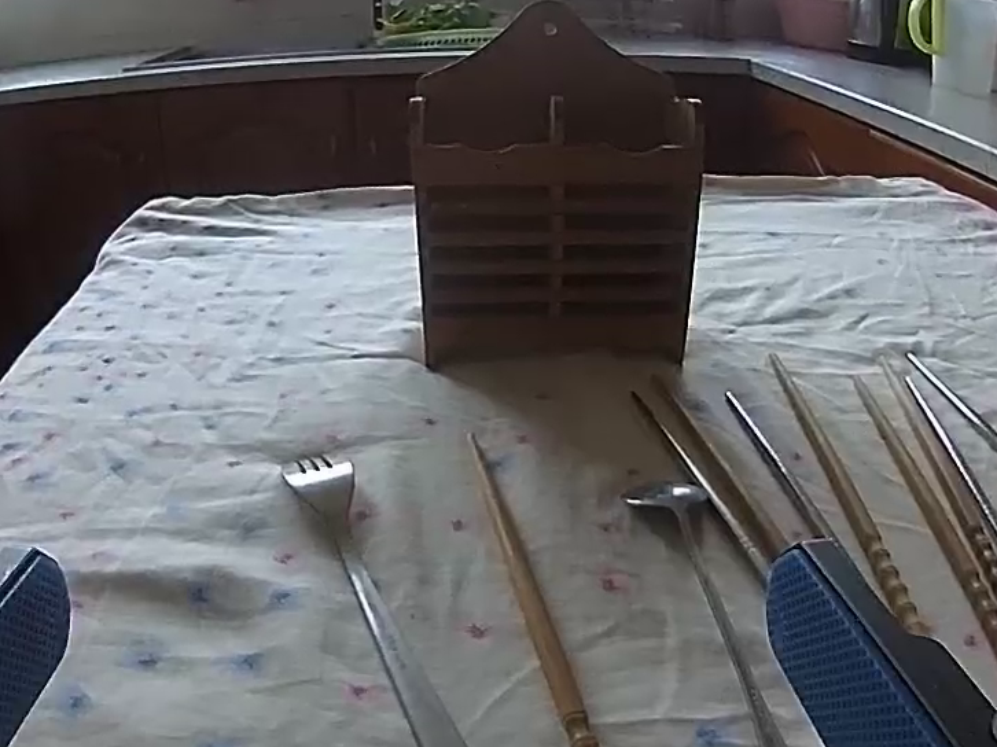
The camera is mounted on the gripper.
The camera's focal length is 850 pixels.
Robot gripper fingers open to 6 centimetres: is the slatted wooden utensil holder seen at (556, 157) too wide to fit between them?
Yes
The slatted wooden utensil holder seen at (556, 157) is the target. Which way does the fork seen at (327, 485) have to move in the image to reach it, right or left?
Right
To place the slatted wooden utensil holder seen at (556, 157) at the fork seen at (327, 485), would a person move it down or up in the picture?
Down
